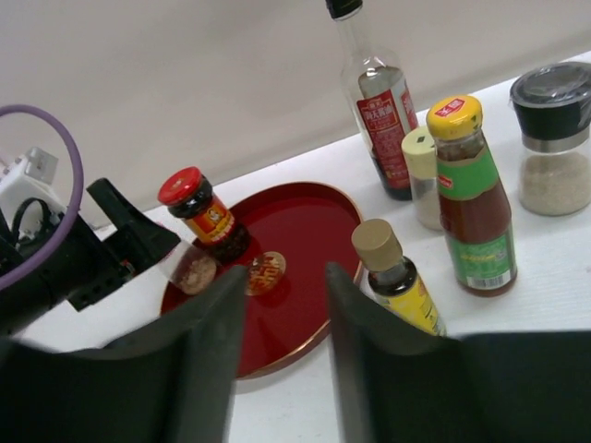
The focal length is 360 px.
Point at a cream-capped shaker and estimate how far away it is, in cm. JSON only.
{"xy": [423, 175], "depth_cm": 36.2}
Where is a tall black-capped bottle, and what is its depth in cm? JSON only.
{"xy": [374, 92], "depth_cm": 36.2}
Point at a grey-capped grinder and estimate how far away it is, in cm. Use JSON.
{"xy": [554, 138], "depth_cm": 30.0}
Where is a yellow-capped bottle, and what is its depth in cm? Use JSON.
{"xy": [466, 194], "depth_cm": 25.4}
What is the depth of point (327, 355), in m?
0.37
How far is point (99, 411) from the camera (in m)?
0.05
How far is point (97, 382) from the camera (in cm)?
4.5
